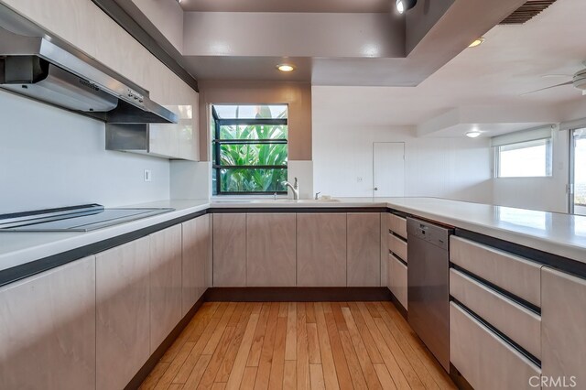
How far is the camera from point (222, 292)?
2.75 m

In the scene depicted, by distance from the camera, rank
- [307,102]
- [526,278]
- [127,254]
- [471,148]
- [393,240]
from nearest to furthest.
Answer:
[526,278]
[127,254]
[393,240]
[307,102]
[471,148]

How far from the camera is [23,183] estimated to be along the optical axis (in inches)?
56.3

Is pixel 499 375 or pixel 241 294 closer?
pixel 499 375

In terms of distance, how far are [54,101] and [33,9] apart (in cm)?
46

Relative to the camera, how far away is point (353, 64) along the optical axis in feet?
8.91

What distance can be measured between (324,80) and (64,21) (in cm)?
225

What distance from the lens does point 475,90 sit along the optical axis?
4.63 metres

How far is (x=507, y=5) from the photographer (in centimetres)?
177

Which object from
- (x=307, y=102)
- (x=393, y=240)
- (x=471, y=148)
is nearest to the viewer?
(x=393, y=240)

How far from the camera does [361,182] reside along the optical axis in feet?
25.4

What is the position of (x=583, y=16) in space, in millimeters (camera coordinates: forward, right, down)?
(2602, 2436, -1500)

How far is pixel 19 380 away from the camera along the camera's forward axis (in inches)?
32.4

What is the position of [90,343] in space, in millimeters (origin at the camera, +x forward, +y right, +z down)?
(1122, -733, 538)

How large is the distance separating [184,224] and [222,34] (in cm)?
159

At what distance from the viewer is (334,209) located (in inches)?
107

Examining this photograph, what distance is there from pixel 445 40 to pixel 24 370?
280cm

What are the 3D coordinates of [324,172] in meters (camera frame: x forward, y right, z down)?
(7.69, 0.78, -0.56)

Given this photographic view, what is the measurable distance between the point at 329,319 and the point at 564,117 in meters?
6.31

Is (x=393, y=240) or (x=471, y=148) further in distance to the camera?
(x=471, y=148)

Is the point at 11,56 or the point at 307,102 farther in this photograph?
the point at 307,102

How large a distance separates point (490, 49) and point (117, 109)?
3.51 m

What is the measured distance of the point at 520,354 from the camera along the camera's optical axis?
106 centimetres
